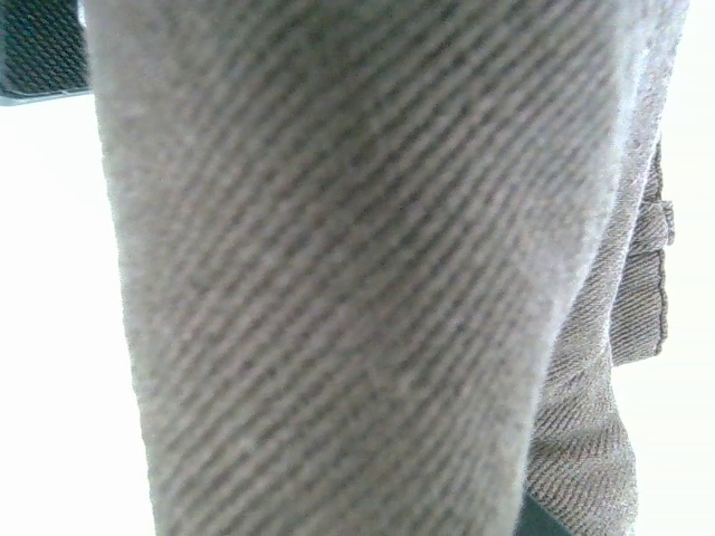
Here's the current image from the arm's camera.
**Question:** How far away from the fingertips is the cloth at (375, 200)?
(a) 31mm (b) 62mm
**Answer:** b

